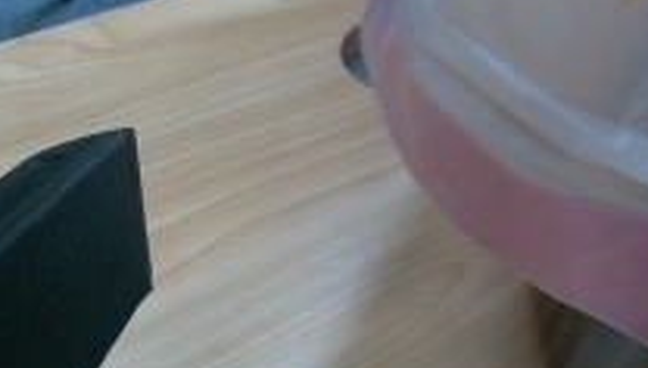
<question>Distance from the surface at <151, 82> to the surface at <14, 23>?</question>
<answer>I'd say 105.9 cm.</answer>
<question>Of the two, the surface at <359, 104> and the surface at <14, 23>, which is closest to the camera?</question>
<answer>The surface at <359, 104> is closest.</answer>
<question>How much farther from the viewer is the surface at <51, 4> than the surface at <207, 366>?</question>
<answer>by 103.1 cm</answer>
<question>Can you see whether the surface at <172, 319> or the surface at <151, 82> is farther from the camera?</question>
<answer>My answer is the surface at <151, 82>.</answer>
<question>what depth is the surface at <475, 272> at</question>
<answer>Depth: 24.2 cm.</answer>
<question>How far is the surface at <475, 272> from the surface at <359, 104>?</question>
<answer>I get 9.1 cm.</answer>
